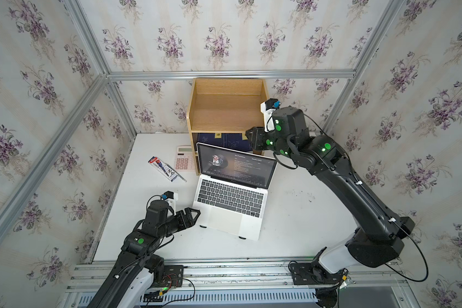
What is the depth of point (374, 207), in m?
0.408
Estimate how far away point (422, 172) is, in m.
0.695
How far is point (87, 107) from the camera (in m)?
0.791
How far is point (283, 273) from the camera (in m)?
0.764
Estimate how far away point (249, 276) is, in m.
0.760
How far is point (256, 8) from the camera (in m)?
0.793
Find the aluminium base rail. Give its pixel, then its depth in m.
(257, 282), 0.739 m
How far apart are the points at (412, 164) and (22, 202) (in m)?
1.246
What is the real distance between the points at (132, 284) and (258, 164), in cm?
54.0
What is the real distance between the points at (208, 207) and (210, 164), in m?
0.198
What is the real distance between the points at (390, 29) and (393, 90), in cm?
24.6
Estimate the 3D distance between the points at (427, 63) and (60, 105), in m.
1.283
